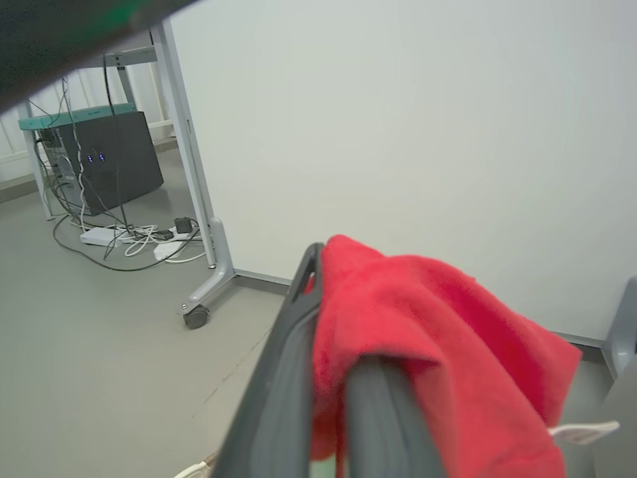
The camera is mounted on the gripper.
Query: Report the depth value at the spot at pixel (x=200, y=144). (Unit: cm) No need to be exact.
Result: 84 cm.
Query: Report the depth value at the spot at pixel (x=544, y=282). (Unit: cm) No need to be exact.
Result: 62 cm.
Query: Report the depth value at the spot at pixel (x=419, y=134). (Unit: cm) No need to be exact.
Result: 60 cm.
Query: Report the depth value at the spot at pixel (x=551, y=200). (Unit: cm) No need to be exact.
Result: 55 cm.
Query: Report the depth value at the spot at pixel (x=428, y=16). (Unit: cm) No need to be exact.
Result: 51 cm.
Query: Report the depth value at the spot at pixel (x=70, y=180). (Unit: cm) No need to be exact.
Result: 159 cm.
